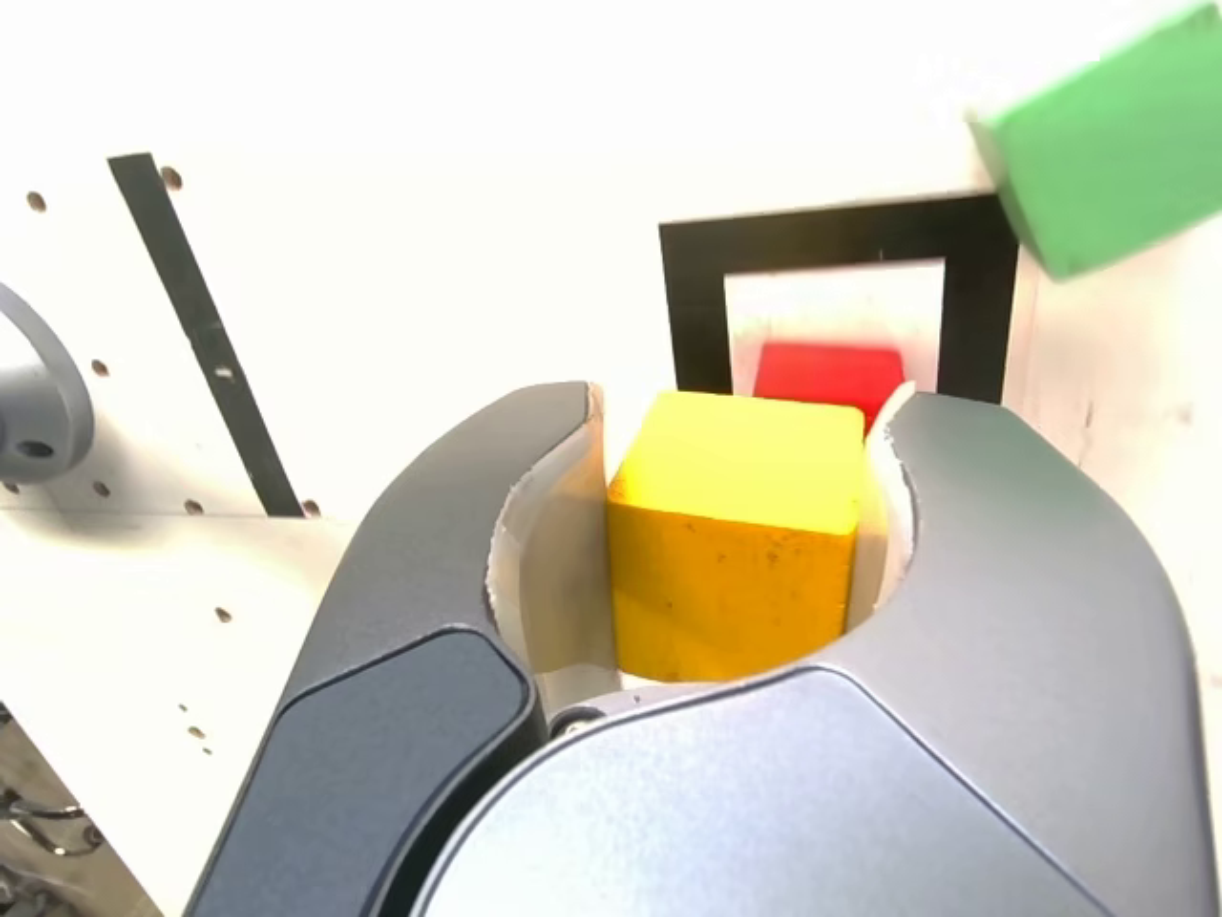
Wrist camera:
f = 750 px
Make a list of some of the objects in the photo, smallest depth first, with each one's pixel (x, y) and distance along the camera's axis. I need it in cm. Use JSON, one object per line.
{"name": "green block", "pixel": [1117, 157], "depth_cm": 15.0}
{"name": "red block", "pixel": [860, 377], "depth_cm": 21.2}

